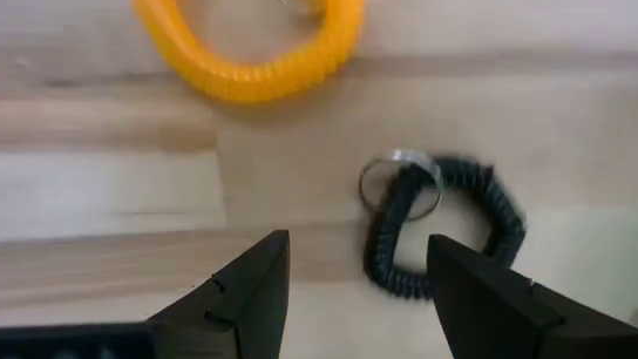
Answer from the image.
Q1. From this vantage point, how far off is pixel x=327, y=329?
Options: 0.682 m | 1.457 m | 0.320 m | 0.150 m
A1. 0.150 m

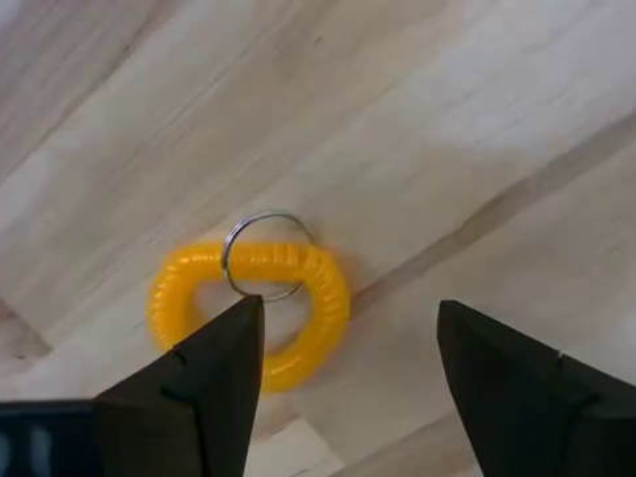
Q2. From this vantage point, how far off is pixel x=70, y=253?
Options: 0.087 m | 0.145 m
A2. 0.145 m

